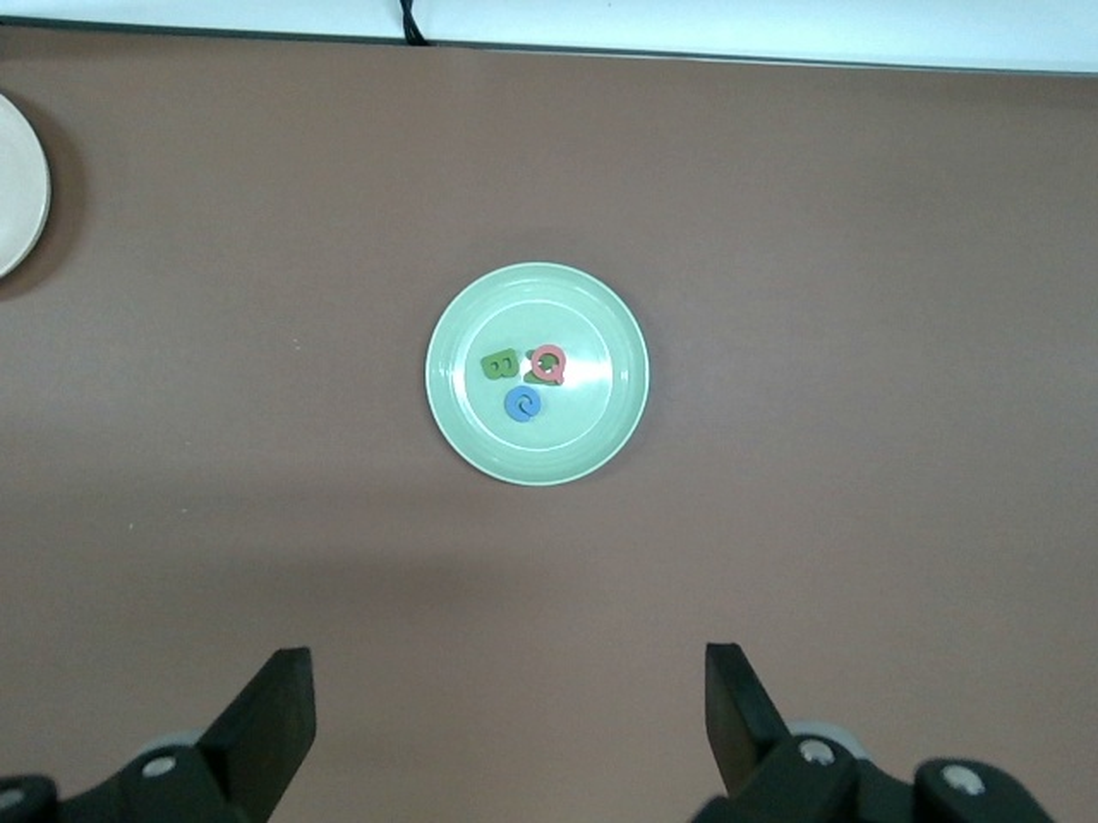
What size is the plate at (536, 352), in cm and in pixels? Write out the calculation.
Actual size ~ 19.9 cm
Edge pixels: (536, 263), (536, 484)
Size in pixels = 484 - 263 = 221 px
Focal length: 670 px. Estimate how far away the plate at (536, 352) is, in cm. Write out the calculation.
Distance from the camera = focal length * actual size / size in pixels = 670 * 19.9 / 221 = 60.3 cm
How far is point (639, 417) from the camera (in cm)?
59.6
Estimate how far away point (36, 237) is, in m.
0.594
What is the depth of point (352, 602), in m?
0.610
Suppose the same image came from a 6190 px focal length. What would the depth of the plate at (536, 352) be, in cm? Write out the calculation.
Distance from the camera = focal length * actual size / size in pixels = 6190 * 19.9 / 221 = 557.4 cm
